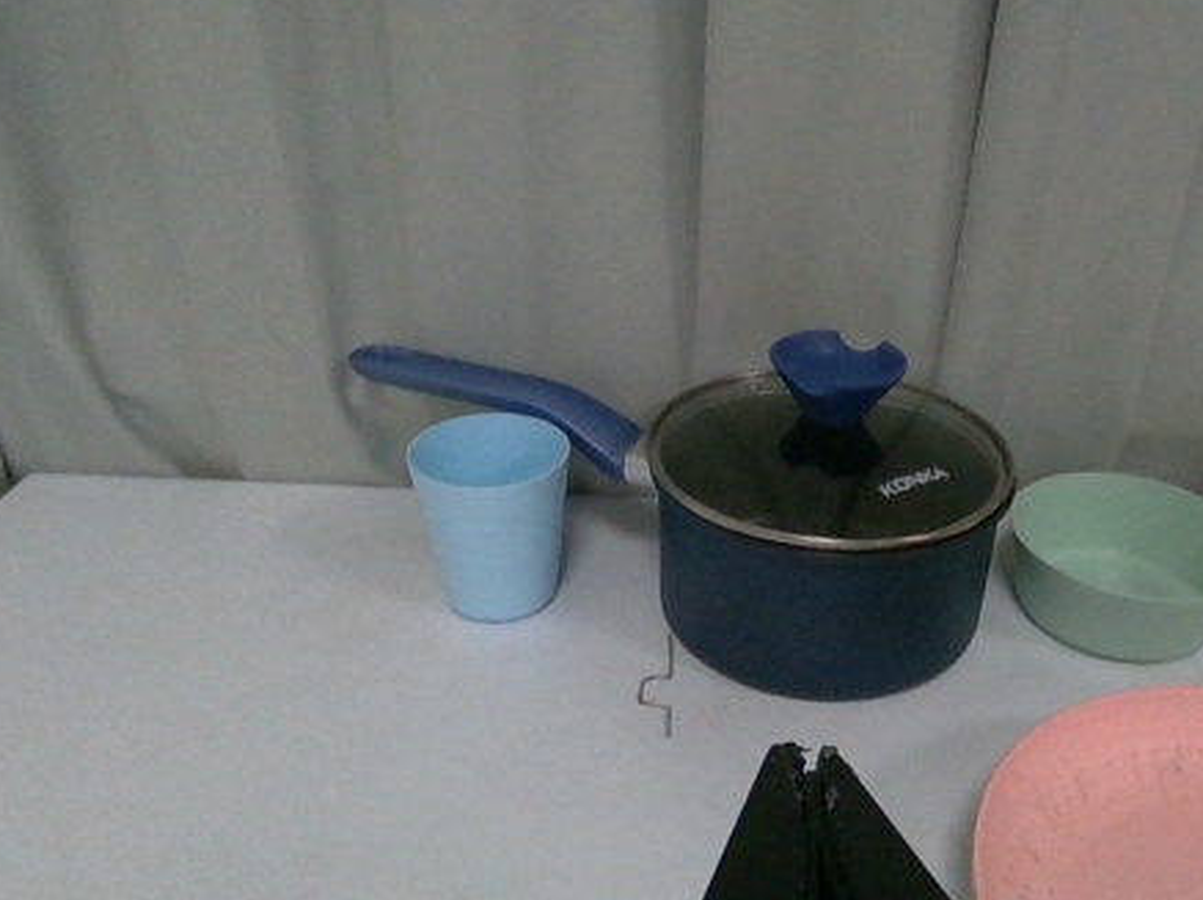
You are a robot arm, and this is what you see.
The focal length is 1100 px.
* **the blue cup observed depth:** 20.8 in
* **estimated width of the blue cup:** 2.5 in
